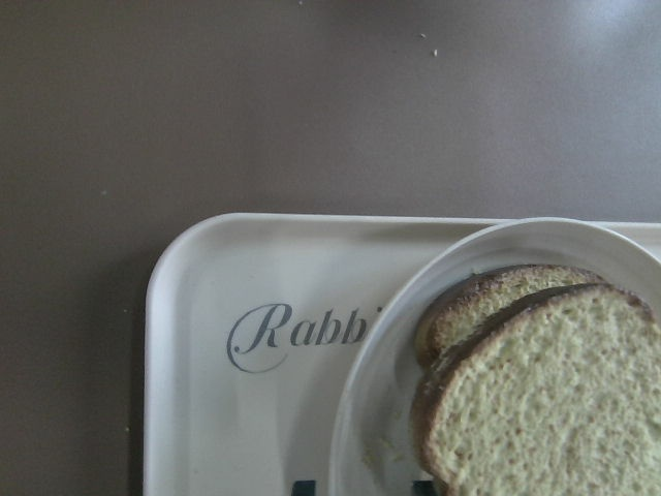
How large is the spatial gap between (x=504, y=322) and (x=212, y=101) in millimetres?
147

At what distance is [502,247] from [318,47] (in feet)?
0.419

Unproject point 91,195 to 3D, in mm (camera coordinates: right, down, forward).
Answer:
(-94, -22, 189)

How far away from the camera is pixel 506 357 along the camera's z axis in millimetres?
165

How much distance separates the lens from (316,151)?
0.215 metres

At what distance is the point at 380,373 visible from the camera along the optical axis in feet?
0.687

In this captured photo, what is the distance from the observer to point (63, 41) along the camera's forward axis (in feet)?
0.631

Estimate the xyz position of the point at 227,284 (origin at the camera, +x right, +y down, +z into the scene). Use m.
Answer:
(-0.042, 0.014, 0.196)

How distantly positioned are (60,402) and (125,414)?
0.024m

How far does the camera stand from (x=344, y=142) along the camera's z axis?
21.9 cm

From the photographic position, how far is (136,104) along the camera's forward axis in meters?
0.197

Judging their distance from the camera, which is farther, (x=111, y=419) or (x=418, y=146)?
(x=418, y=146)

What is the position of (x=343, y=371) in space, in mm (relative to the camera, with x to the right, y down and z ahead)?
(5, 52, 206)

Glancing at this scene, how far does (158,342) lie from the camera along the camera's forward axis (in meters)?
0.179

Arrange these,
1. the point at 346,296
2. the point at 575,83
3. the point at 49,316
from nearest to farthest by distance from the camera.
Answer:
1. the point at 49,316
2. the point at 346,296
3. the point at 575,83

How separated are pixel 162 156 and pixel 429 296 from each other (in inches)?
5.12

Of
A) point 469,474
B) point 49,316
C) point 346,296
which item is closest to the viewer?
point 469,474

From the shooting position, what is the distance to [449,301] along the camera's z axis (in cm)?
19.6

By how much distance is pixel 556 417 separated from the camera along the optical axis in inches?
6.55

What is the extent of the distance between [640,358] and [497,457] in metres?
0.066

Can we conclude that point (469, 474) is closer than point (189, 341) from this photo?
Yes

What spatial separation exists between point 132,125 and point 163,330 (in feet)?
0.276
